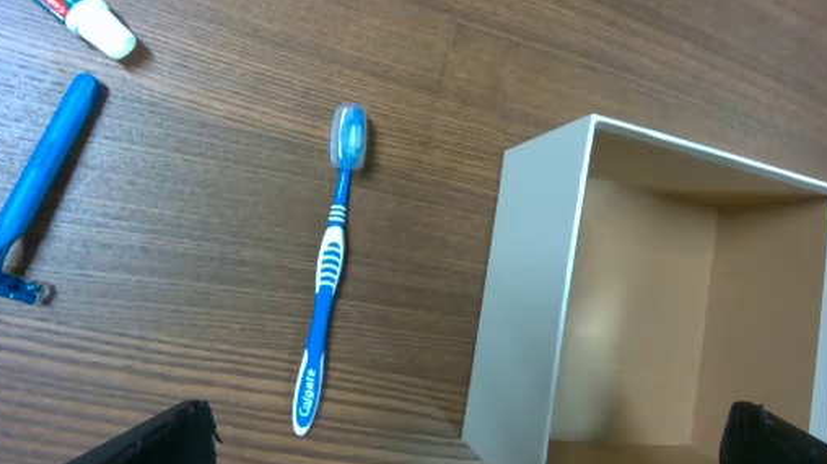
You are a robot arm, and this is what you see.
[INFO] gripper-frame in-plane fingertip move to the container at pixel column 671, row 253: right 14.7 cm, then down 10.6 cm
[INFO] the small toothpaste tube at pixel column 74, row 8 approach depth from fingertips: 19.7 cm
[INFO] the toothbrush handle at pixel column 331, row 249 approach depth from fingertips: 18.8 cm
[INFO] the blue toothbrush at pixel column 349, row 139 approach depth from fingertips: 21.0 cm
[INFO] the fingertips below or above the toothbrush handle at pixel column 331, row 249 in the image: below
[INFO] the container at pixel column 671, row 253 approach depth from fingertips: 27.2 cm
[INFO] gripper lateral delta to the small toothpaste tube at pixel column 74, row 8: left 18.6 cm
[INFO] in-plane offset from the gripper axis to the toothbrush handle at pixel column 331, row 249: left 7.6 cm, then down 6.0 cm
